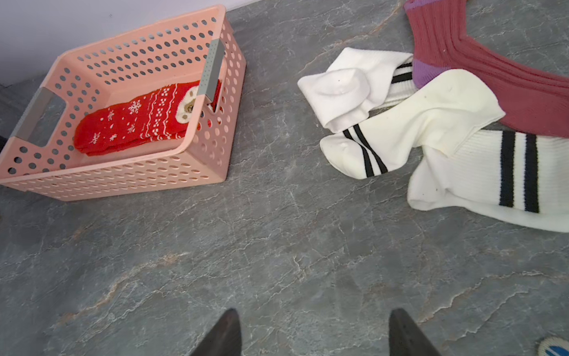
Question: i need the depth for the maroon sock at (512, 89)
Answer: It's 25.1 cm away.

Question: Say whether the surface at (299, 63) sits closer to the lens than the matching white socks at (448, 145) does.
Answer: no

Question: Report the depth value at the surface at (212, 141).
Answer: The depth is 31.6 cm.

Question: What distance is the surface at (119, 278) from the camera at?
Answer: I'd say 34.2 cm.

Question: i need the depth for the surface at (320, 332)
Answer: I'd say 23.8 cm.

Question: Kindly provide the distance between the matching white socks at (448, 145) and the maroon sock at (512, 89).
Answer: Approximately 9.2 cm.

